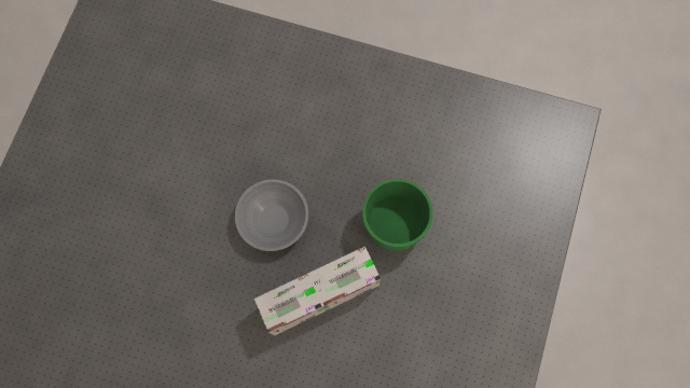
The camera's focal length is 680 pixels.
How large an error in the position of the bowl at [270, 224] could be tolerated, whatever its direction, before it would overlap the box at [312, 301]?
49 mm.
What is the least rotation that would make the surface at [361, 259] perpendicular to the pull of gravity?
0°.
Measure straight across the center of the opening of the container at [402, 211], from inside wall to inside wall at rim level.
82 mm.
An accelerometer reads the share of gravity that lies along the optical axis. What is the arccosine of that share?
15°.
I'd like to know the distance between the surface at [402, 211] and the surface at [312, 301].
184 mm.
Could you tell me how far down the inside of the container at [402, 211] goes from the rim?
56 mm.
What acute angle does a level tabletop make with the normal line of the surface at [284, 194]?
45°.
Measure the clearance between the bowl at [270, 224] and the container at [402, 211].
75 mm.
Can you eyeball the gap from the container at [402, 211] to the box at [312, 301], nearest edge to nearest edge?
16 mm.
